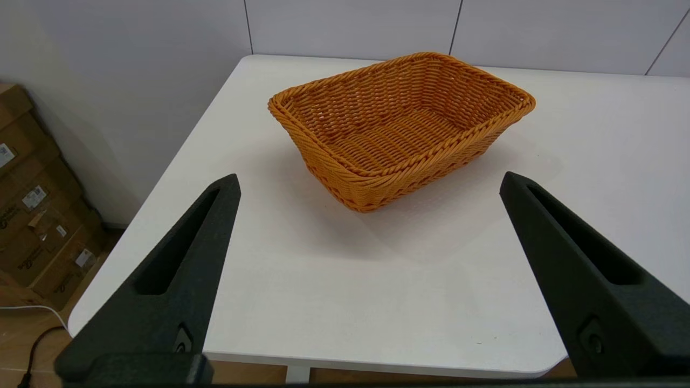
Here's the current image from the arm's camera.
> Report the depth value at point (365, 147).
48.2 cm
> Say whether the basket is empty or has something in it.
empty
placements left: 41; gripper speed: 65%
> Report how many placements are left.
There are 41 placements left.
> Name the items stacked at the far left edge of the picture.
cardboard boxes
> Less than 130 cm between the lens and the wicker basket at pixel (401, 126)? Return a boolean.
true
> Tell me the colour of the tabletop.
white
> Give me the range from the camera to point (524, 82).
67.9 cm
